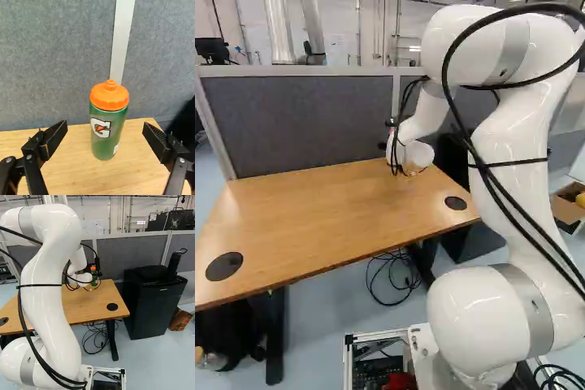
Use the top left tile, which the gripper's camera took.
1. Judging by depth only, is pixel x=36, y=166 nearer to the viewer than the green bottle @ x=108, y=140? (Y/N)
Y.
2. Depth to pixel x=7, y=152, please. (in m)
0.28 metres.
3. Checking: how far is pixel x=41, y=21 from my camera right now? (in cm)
21 centimetres.
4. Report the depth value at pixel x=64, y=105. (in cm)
34 centimetres.
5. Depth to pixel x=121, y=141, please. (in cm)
31 centimetres.
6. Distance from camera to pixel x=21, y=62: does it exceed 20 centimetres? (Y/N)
Y.
